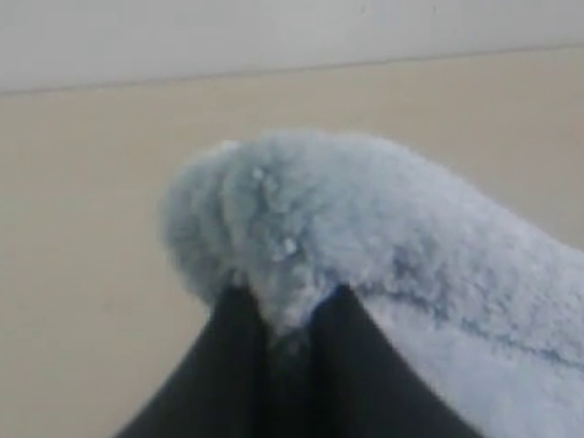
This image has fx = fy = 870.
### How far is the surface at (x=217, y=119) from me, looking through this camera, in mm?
611 mm.

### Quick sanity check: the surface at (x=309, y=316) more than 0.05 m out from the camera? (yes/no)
Yes.

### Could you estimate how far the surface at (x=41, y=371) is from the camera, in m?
0.473 m.

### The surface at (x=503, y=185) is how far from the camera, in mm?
535 mm.

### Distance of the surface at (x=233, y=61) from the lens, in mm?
621 mm.

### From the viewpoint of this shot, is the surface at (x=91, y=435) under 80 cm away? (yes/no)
Yes.

